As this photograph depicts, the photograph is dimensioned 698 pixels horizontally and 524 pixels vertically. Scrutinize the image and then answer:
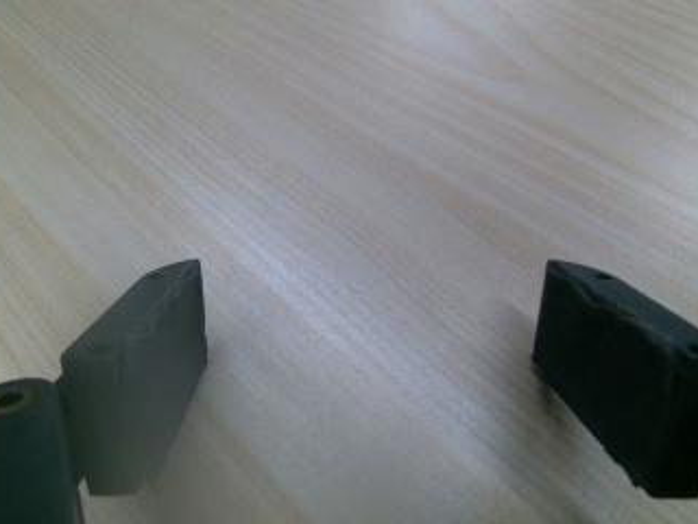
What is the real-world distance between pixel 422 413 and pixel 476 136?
0.082 metres

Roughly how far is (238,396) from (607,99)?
13.8cm

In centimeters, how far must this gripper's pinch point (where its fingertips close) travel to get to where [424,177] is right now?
3.9

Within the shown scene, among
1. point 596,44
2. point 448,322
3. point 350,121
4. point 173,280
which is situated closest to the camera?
point 173,280

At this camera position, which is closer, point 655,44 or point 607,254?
point 607,254

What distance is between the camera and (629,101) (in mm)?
148

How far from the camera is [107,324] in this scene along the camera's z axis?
6.6 cm

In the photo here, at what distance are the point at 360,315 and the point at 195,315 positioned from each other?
4.0 cm

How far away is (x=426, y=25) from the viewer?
16.4 centimetres

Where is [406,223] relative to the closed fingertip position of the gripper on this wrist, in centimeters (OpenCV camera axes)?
(1.1, -1.6, 1.1)

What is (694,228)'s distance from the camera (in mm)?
126

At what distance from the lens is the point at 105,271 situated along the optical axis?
0.114 meters

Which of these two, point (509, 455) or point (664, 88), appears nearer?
point (509, 455)

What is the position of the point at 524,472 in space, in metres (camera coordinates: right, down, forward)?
(0.035, 0.042, 0.096)

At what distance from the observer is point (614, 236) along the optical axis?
0.406ft

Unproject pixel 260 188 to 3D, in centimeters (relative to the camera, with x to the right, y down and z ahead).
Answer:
(-2.4, -2.0, 12.8)

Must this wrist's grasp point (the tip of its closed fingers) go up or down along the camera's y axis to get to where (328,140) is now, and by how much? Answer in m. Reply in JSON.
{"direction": "up", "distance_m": 0.041}

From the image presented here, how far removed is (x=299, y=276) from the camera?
116mm

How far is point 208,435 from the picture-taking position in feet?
0.318

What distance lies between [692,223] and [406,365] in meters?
0.086

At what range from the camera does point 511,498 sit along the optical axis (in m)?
0.093

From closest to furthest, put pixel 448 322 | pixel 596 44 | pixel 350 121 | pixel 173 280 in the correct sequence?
pixel 173 280, pixel 448 322, pixel 350 121, pixel 596 44

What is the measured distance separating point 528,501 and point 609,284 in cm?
4.6

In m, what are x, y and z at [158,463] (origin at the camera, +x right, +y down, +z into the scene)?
(-0.030, 0.031, 0.072)

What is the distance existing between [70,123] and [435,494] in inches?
5.51

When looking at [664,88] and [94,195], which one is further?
[664,88]

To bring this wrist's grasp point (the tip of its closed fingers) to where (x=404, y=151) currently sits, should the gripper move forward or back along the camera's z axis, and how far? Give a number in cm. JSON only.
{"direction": "forward", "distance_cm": 2.3}
